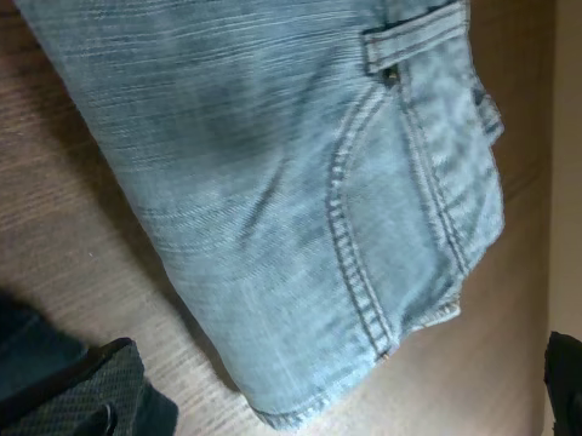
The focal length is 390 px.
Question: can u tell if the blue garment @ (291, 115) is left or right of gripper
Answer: Left

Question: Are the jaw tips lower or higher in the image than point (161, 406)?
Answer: Higher

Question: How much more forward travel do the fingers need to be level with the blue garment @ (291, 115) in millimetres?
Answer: 43mm

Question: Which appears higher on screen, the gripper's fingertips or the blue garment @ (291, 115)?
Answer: The blue garment @ (291, 115)

